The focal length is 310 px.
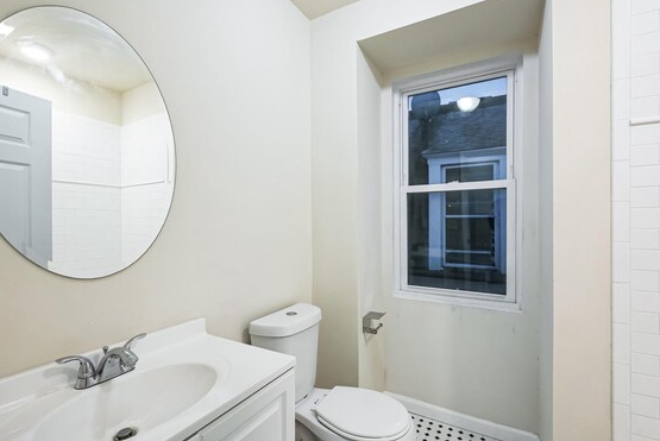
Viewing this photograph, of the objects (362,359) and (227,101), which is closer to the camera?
(227,101)

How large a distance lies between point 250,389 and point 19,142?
0.88 m

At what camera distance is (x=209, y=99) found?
1.28 meters

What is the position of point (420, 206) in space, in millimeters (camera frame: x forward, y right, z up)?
(2098, 598, 91)

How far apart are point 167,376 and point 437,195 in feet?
5.74

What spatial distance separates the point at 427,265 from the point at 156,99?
1.76m

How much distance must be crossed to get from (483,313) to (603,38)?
1384mm

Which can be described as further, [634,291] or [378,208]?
[378,208]

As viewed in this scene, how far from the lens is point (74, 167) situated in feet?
2.90

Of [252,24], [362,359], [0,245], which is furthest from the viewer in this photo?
[362,359]

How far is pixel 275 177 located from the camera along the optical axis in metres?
1.63

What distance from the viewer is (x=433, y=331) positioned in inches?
77.7

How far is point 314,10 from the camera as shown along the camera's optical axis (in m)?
1.86

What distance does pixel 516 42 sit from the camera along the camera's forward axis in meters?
1.79

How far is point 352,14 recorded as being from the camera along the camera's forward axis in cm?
180

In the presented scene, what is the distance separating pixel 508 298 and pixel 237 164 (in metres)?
1.68

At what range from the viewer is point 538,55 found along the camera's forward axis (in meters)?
1.73

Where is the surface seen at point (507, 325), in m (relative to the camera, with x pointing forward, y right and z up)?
(1.79, 1.00, -0.60)

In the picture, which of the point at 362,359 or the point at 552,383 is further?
the point at 362,359

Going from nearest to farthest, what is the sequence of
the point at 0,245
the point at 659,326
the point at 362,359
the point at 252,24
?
1. the point at 0,245
2. the point at 659,326
3. the point at 252,24
4. the point at 362,359

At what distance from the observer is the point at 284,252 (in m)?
1.68

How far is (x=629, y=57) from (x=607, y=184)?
0.45 metres

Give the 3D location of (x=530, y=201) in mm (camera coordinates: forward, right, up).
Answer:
(1757, 1103, 101)
